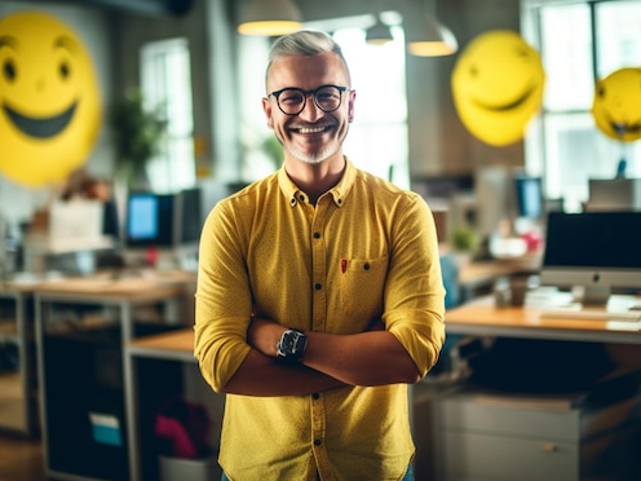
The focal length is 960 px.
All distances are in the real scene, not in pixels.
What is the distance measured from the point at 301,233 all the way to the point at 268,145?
911 centimetres

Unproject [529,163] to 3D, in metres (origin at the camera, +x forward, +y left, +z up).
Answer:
(9.82, -2.14, 0.79)

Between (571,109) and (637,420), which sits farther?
(571,109)

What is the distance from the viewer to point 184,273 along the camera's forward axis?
5.98 metres

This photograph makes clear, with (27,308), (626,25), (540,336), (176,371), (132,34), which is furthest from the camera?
(132,34)

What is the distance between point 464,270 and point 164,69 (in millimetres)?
6738

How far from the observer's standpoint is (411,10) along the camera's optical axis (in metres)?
10.1

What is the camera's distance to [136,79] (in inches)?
472

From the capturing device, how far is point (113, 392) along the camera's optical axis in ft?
15.2

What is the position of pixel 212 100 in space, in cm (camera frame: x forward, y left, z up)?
(1112, 126, 163)

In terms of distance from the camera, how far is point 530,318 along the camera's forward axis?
3.91 metres

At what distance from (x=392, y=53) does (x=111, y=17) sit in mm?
3818

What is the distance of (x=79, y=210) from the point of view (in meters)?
7.72

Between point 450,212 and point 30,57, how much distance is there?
5.86m

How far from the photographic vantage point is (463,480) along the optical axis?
389cm

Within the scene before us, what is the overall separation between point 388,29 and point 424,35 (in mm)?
327

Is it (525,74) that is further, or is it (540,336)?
(525,74)

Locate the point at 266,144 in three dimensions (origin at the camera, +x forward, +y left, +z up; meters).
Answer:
(10.95, 0.61, 1.10)

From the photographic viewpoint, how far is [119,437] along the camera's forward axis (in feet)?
15.0

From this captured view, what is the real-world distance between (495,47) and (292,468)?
498 centimetres

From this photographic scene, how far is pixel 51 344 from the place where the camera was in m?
4.97

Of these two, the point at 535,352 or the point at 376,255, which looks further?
the point at 535,352

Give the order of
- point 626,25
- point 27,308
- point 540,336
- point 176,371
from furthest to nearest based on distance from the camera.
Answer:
point 626,25 → point 27,308 → point 176,371 → point 540,336
